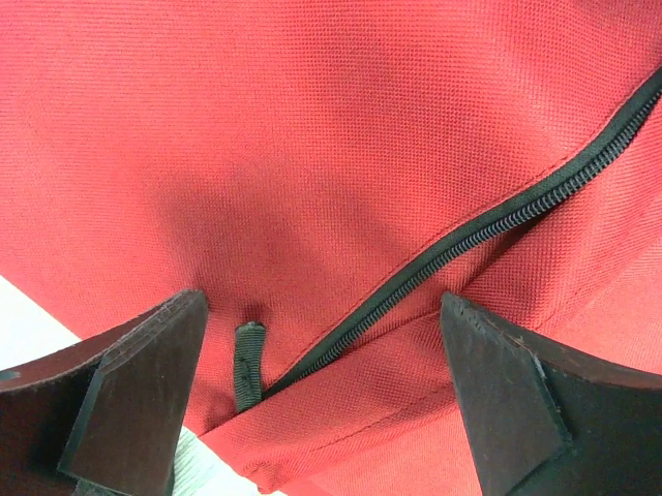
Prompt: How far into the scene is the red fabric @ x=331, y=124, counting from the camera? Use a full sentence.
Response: In this image, the depth of the red fabric @ x=331, y=124 is roughly 123 mm.

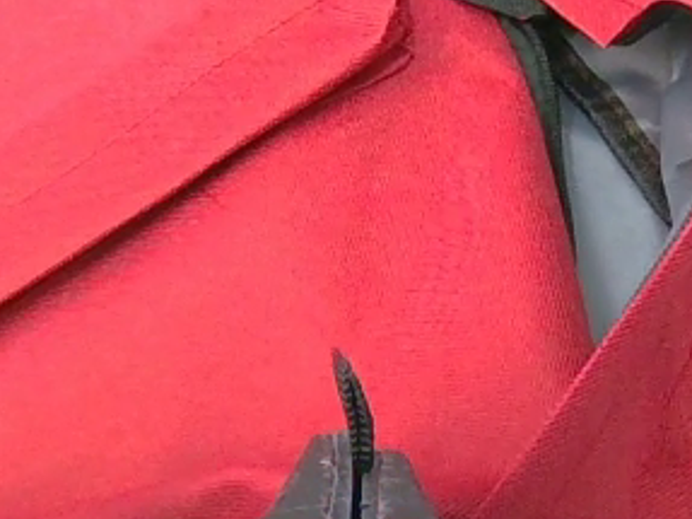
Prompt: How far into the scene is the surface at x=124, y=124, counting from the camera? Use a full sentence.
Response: In this image, the depth of the surface at x=124, y=124 is roughly 293 mm.

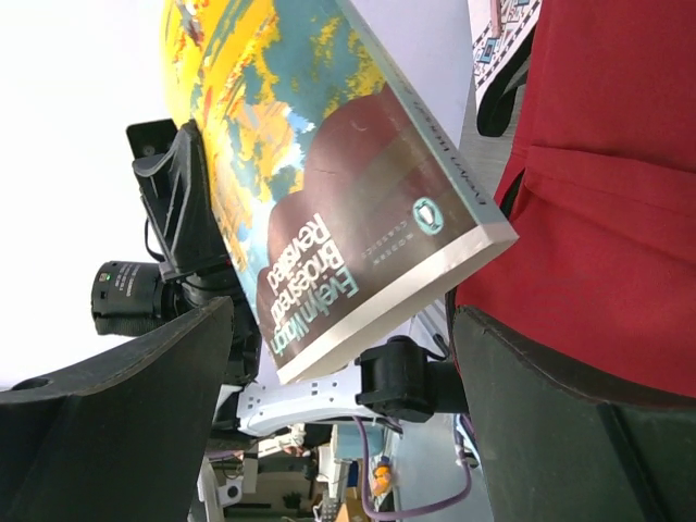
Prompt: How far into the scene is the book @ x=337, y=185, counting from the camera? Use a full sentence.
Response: In this image, the depth of the book @ x=337, y=185 is roughly 137 mm.

